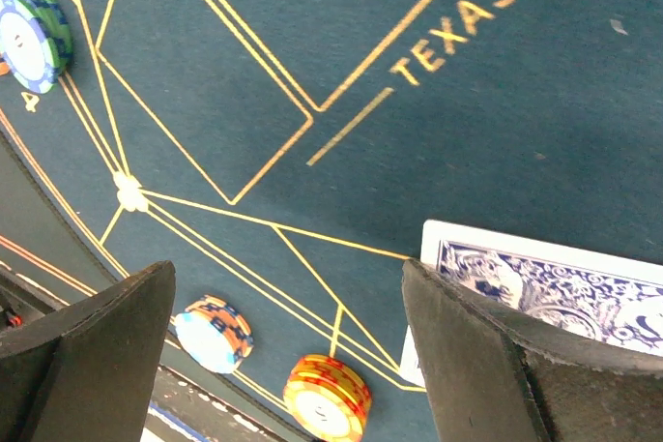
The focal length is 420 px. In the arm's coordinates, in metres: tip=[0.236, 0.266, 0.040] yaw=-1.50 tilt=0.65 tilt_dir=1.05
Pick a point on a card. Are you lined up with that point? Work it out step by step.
Card: at (616, 300)
Going straight down, the gripper lands at: (321, 258)
Offset right in the picture ≈ 0.093 m
Offset up in the picture ≈ 0.017 m, ignoring height (the point only appears below the landing spot because of the viewpoint)
Picture right, in the arm's axes = (cos(yaw), sin(yaw)) = (cos(-1.50), sin(-1.50)) = (0.071, -0.997)
Picture up, in the arm's axes = (-sin(yaw), cos(yaw)) = (0.997, 0.071)
Move = offset right × picture right + offset up × picture up = 0.093 × (0.071, -0.997) + 0.017 × (0.997, 0.071) = (0.024, -0.092) m
Goal = tip + move = (0.236, 0.266) + (0.024, -0.092) = (0.260, 0.174) m
Distance to move = √(0.024² + (-0.092)²) = 0.095 m
Lined up (within 0.02 m)? 0.095 ≥ 0.02, so no
